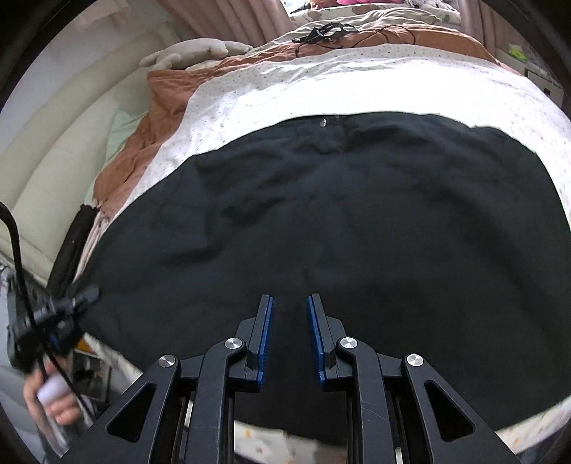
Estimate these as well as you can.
How far away does the large dark garment @ <339, 221> sit from the point where this was shot?
A. 77.5 cm B. 30.3 cm C. 18.9 cm D. 48.5 cm
Answer: C
How far away does the bed @ <357, 79> sit from the point where this was shot?
A. 38.0 cm B. 22.4 cm
Answer: A
How far away does the surface at <332, 394> sit from the point where this was shot?
A. 12.2 cm B. 7.3 cm
Answer: A
How far away does the brown quilt @ <168, 104> sit from the point where this was shot?
A. 133.8 cm B. 263.7 cm C. 67.9 cm
Answer: C
How far away does the surface at <367, 130> sit from the point where this was shot?
A. 13.3 cm B. 24.8 cm C. 46.3 cm D. 86.4 cm
Answer: B
How far away does the surface at <274, 279> sit from the point where this was shot?
A. 9.5 cm B. 34.5 cm C. 18.1 cm D. 65.6 cm
Answer: C
in the picture how much farther away the surface at <194, 179> is than the surface at <433, 292>
A. 19.2 cm B. 41.6 cm
Answer: A
